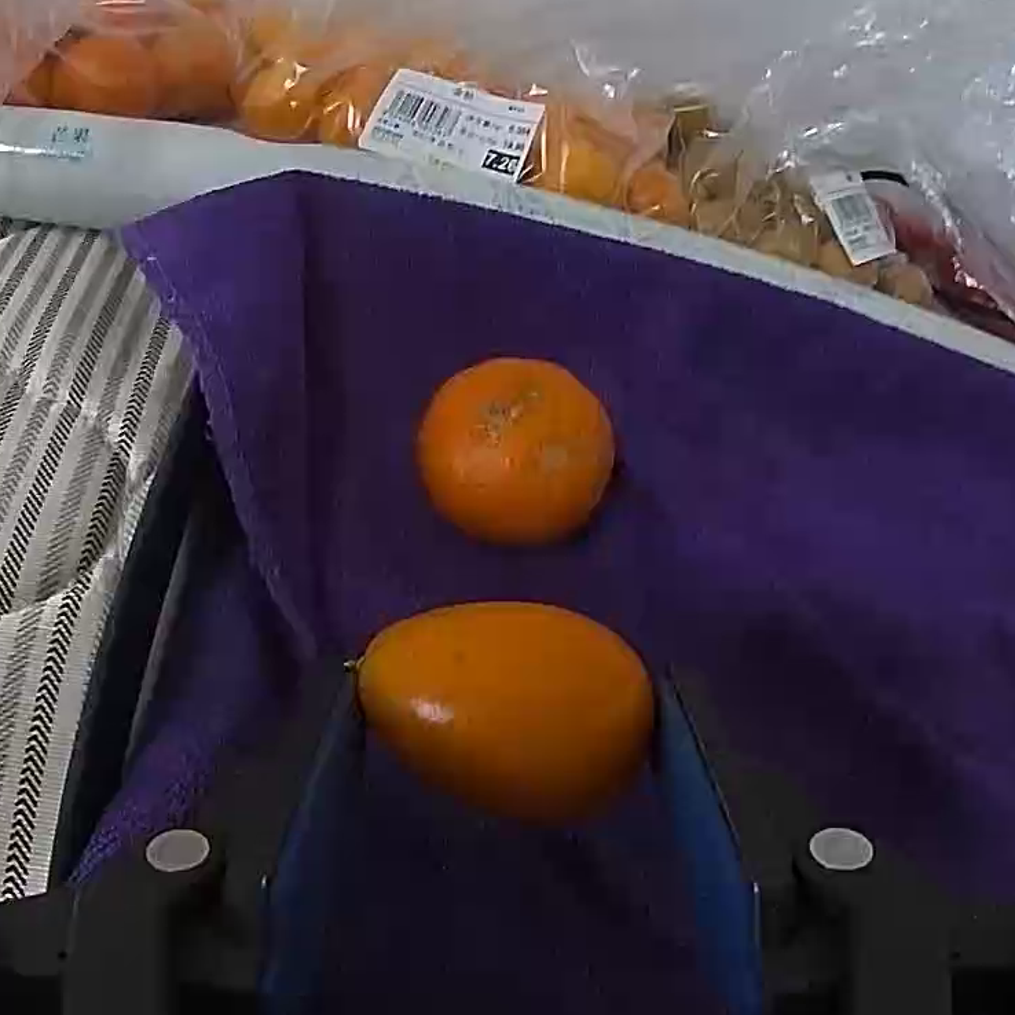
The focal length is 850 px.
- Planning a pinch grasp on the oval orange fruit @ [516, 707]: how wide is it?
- 40mm
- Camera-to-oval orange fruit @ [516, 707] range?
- 106mm
